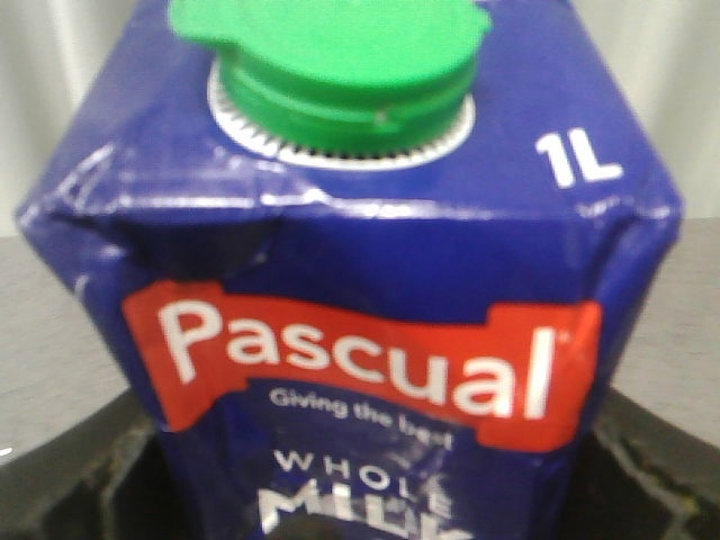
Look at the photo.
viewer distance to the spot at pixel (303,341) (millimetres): 62
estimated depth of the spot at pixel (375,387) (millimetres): 66
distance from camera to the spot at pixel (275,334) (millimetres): 62
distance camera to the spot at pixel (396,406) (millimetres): 67
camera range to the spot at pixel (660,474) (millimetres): 63
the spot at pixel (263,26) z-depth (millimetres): 56
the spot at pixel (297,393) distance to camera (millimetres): 68
